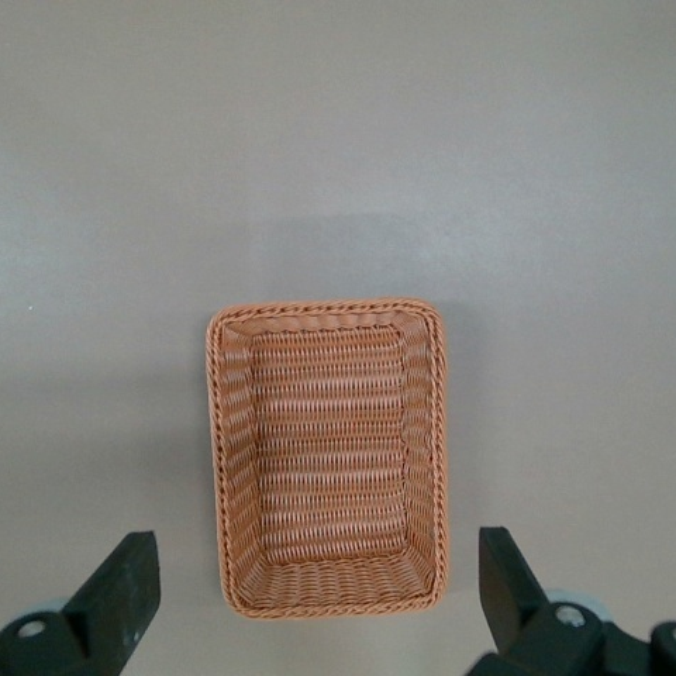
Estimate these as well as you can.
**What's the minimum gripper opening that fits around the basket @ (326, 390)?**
Close to 9 inches.

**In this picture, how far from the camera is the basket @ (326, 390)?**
Roughly 24 inches from the viewpoint.

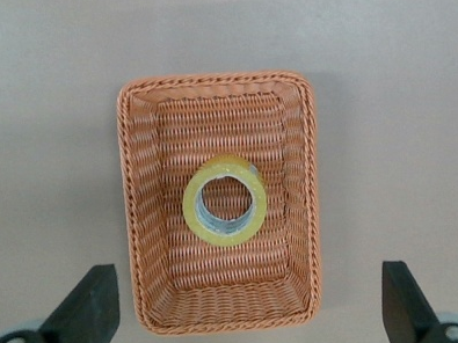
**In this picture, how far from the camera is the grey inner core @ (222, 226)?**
Roughly 24 inches from the viewpoint.

